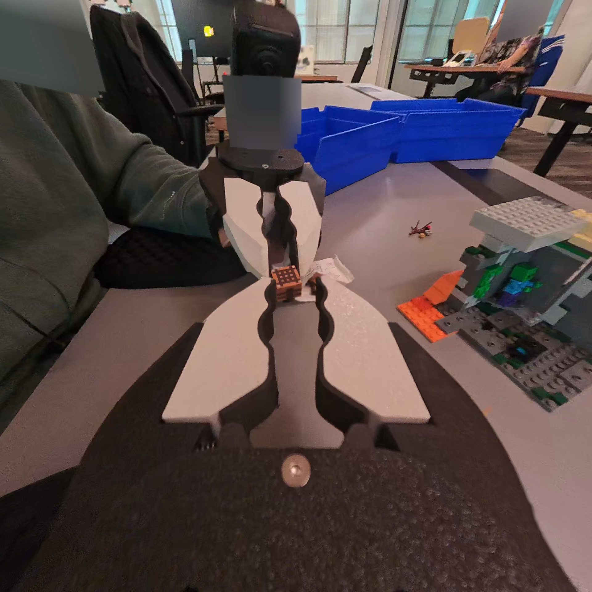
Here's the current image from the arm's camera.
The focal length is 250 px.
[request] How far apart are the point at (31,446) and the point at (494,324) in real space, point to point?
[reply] I get 0.376 m.
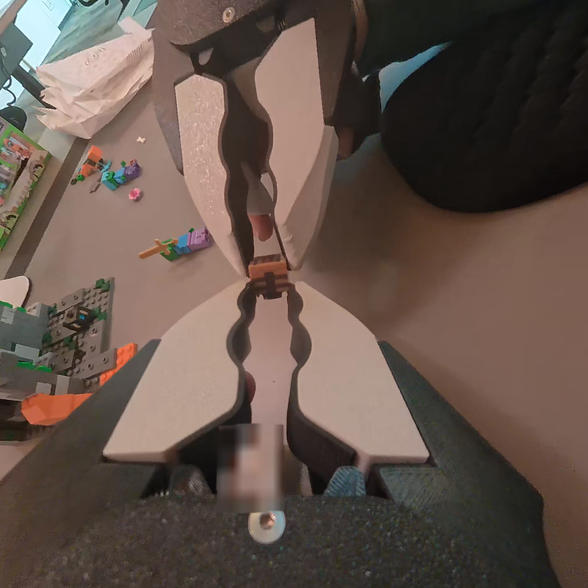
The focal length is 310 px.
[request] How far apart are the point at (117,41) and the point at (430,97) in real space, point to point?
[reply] I get 0.546 m.
